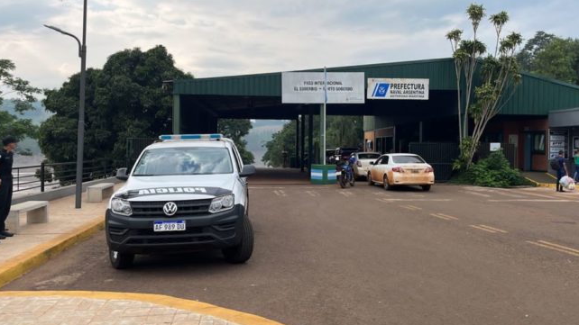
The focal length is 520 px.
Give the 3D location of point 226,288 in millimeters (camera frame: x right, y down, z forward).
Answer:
(-752, 1515, 6299)

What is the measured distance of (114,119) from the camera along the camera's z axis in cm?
3524

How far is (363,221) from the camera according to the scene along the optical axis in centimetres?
1221

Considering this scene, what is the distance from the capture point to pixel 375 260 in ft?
25.6

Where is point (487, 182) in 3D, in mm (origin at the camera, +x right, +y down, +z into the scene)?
(9547, 956, 24929)

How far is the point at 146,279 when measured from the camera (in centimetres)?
684

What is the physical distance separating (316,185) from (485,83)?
11.0 m

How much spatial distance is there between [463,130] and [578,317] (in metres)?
24.7

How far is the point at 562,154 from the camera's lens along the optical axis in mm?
23158

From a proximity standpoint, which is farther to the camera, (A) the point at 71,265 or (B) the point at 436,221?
(B) the point at 436,221

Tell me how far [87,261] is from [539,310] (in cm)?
628

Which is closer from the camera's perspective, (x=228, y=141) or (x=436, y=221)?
(x=228, y=141)

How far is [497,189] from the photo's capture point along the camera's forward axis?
76.9ft

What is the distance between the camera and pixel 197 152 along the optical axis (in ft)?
28.7

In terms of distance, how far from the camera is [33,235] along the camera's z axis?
376 inches

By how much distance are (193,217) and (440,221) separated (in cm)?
721

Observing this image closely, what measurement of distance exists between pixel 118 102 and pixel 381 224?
27451 millimetres

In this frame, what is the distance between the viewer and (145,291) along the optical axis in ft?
20.5

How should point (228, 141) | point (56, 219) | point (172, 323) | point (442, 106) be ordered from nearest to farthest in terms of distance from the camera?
point (172, 323) < point (228, 141) < point (56, 219) < point (442, 106)

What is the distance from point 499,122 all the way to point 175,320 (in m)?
33.0

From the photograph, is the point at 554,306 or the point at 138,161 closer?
the point at 554,306

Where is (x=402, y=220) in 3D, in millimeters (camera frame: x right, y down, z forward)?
(2696, 1373, 12369)

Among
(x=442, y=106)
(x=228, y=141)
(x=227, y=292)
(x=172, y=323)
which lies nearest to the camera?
(x=172, y=323)
